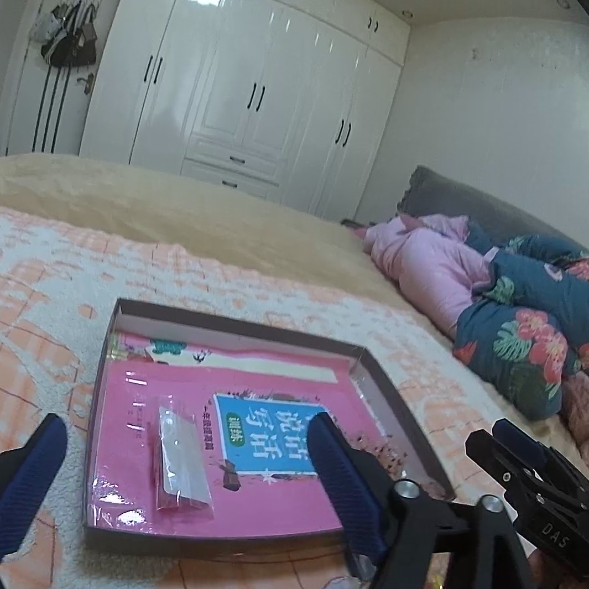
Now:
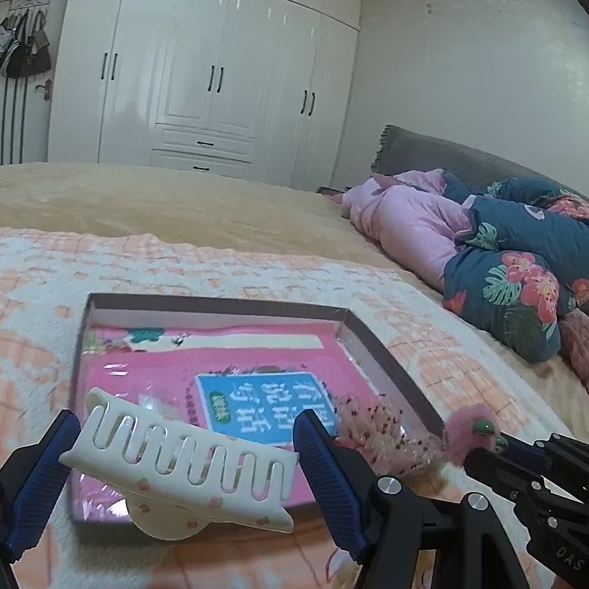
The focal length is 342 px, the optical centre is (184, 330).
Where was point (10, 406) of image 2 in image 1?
[26, 401]
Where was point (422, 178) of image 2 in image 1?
[447, 224]
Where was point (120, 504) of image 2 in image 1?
[129, 514]
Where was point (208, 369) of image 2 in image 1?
[226, 390]
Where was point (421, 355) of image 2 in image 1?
[428, 401]
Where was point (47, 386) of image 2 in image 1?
[65, 386]
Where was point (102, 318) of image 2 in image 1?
[126, 324]
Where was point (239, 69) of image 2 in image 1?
[280, 91]
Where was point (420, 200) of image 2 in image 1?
[443, 246]
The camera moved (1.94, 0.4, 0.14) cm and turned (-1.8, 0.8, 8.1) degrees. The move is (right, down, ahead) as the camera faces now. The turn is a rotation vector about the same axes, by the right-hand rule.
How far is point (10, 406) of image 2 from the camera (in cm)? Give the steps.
In image 1: (26, 401)
Lens distortion: too large to triangulate
Depth by eye ≈ 23.2 cm
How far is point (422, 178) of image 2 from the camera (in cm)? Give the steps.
In image 1: (447, 224)
Lens distortion: too large to triangulate
Depth by eye ≈ 126.2 cm
